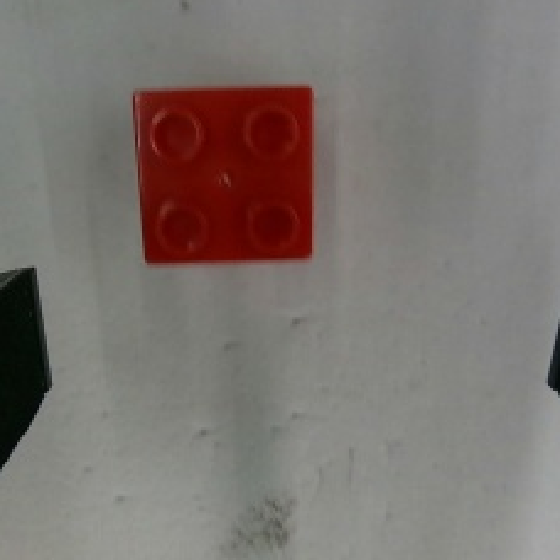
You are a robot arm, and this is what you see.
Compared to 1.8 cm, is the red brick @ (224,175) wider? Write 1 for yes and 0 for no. 1
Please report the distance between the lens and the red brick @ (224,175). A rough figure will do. 12 cm
